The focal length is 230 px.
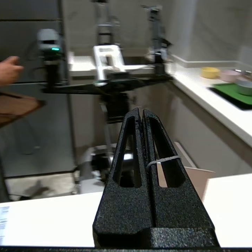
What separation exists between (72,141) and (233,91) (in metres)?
1.20

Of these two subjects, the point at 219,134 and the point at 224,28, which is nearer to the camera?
the point at 219,134

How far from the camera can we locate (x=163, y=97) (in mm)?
1679

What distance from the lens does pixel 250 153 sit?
85.4 centimetres

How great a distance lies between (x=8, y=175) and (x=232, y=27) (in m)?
1.96

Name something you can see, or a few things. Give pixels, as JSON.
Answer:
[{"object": "thin white string", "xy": [163, 160]}]

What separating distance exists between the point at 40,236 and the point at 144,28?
1853 millimetres

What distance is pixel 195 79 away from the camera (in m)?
1.37

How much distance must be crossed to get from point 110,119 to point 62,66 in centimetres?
44.1

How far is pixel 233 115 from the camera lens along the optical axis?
3.146 ft

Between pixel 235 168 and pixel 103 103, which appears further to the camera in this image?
pixel 103 103

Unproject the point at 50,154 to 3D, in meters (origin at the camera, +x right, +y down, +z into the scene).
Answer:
(-0.591, 0.227, 1.765)

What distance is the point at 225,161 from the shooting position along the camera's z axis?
1017 millimetres

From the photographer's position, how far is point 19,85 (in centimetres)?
143.5

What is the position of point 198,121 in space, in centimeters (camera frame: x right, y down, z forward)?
(38.8, -2.3, 122.8)

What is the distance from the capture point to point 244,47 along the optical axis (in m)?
1.59

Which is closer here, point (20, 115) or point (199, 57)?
point (20, 115)

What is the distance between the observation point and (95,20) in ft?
5.93
